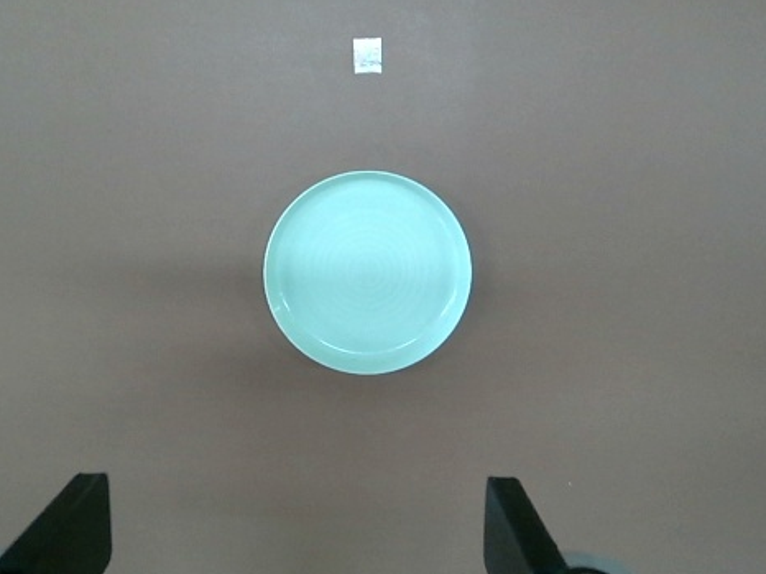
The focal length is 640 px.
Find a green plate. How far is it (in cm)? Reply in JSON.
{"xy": [365, 268], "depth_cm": 58.1}
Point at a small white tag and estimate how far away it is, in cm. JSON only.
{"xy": [365, 46], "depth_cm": 54.8}
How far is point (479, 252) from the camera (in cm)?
58.0
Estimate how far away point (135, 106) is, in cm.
55.6
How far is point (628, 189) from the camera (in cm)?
57.0
